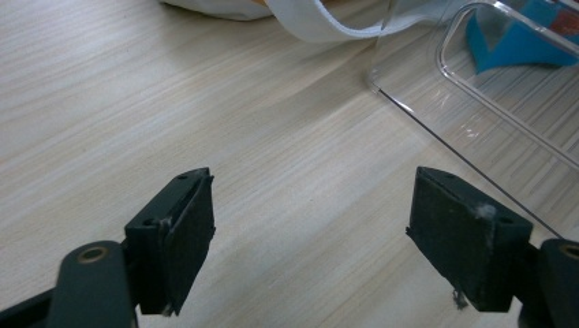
(1) Now determine: the white tote strap @ (321, 26) or point (41, 56), which is farther from the camera?
Solution: Point (41, 56).
(2) Which one is closer to the lens, the tray @ (478, 103) or point (370, 193), in this image?
Solution: Point (370, 193).
(3) Give the depth of point (391, 119) relative to the camera. Give it in inches.
Solution: 6.5in.
(4) Do you think point (299, 252) or point (516, 170) is closer to the camera?
Solution: Point (299, 252).
(5) What's the depth to point (74, 194)? Give it in inches.
Solution: 5.3in.
